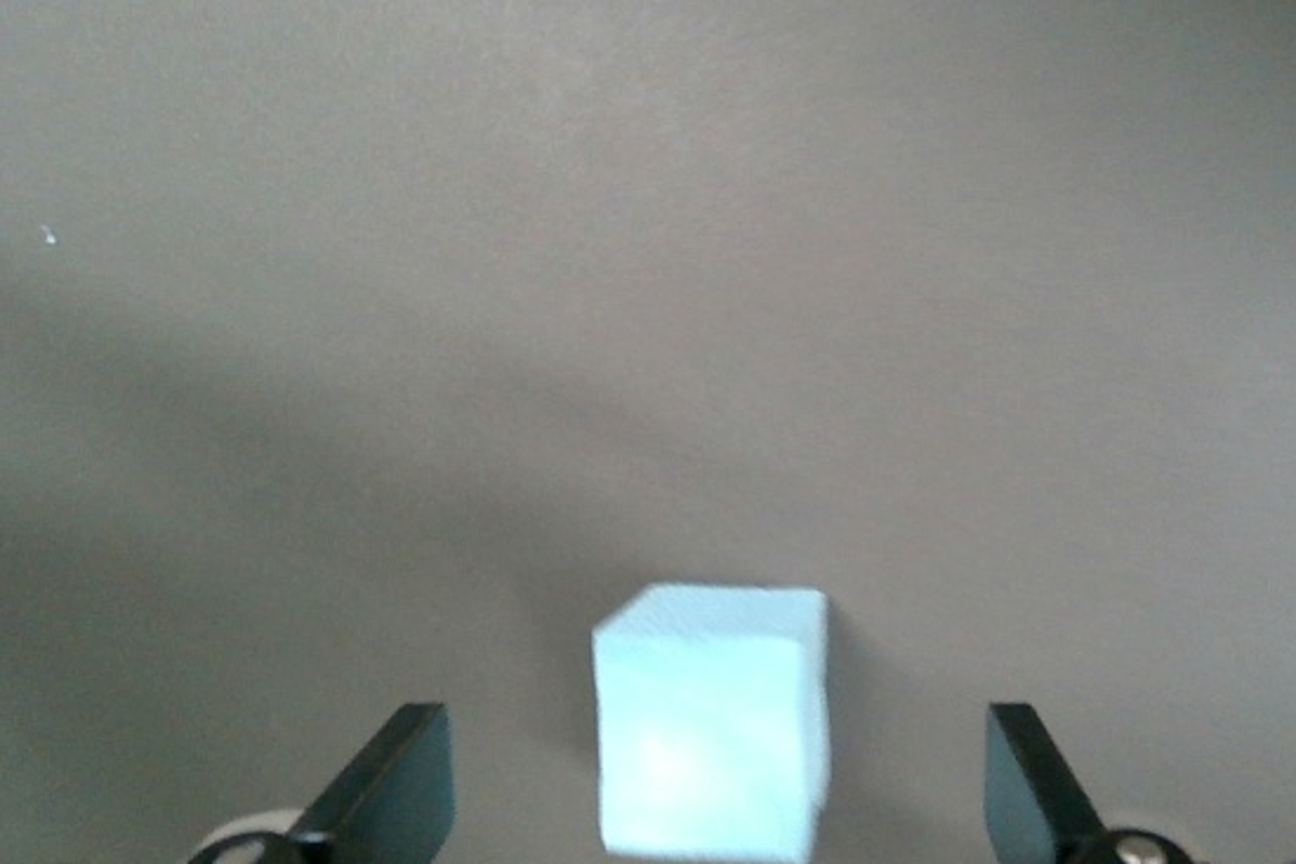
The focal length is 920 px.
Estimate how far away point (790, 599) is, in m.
0.30
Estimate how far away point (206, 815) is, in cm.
33.7
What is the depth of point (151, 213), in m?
0.33
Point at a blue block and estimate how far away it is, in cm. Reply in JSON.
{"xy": [710, 723], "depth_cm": 24.1}
